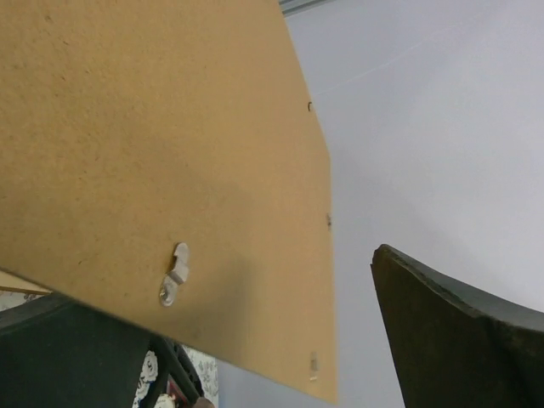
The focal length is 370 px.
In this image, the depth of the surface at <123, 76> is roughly 4.4 inches.
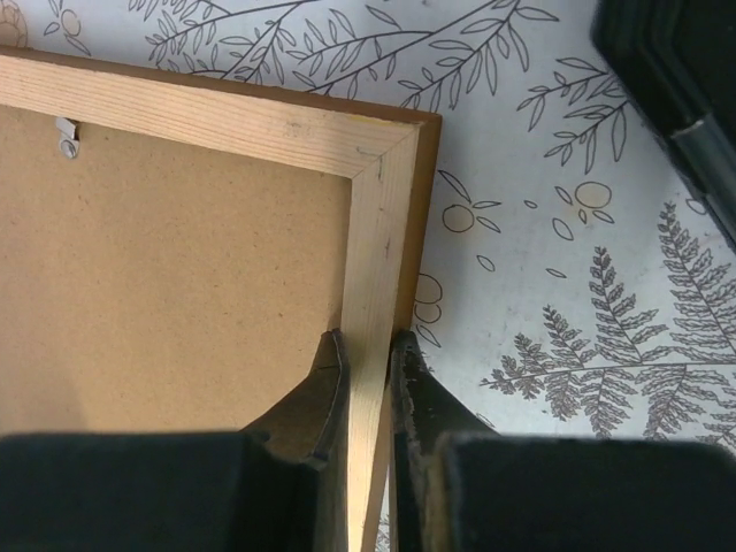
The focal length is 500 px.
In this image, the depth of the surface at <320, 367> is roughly 4.3 inches.
